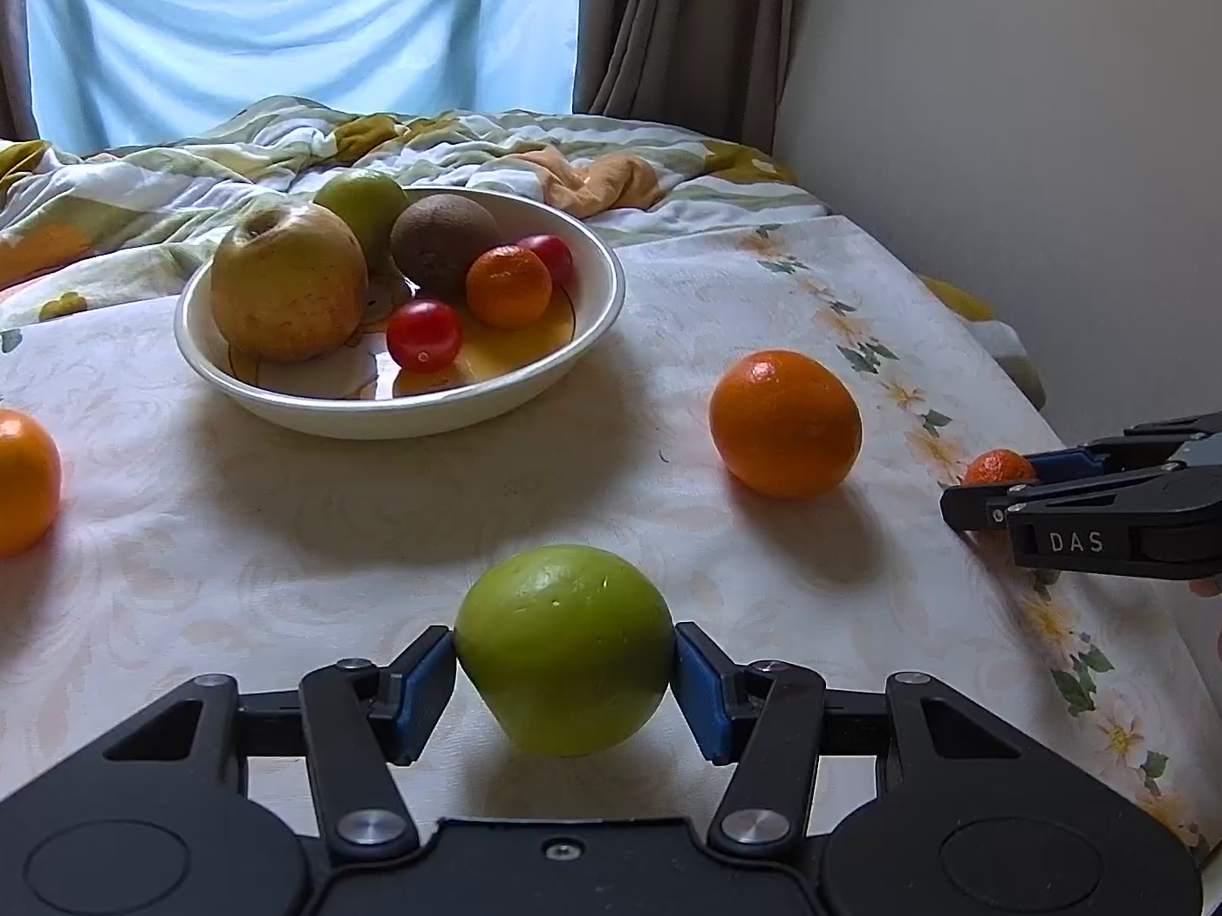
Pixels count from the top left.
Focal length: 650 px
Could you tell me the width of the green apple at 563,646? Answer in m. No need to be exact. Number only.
0.04
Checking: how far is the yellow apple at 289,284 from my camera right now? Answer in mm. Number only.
226
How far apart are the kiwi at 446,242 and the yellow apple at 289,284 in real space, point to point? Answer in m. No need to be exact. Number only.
0.08
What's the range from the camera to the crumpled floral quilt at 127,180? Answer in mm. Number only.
675
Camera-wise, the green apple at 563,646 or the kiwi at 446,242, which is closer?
green apple
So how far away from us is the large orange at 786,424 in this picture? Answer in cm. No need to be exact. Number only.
21
